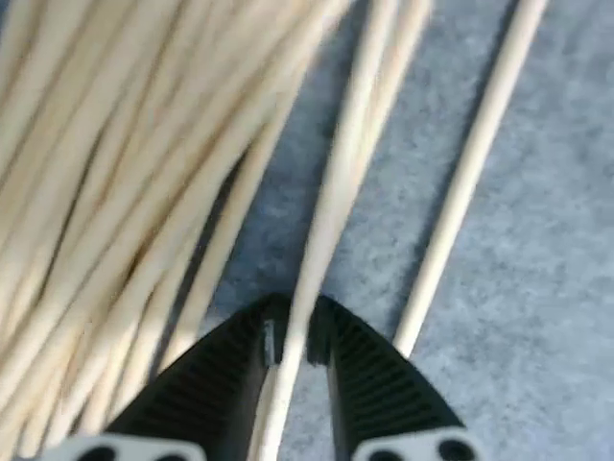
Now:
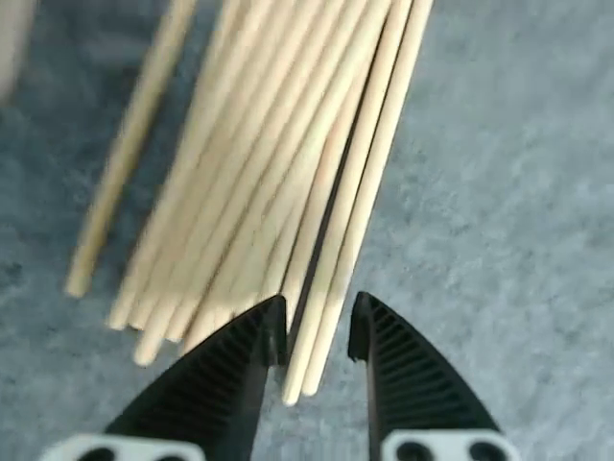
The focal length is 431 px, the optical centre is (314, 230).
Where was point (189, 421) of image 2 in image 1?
on the gripper
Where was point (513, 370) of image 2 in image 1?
hidden
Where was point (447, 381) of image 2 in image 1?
on the gripper
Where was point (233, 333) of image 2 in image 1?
on the gripper
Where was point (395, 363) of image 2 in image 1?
on the gripper
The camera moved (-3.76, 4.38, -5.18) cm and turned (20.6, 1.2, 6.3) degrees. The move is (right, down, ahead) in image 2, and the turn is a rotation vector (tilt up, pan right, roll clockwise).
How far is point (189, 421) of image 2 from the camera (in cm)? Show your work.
Match in image 1: it moves with the camera, so can't triangulate
Depth ≈ 8.3 cm
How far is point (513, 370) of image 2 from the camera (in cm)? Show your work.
Match in image 1: hidden, so can't triangulate
Depth ≈ 16.4 cm
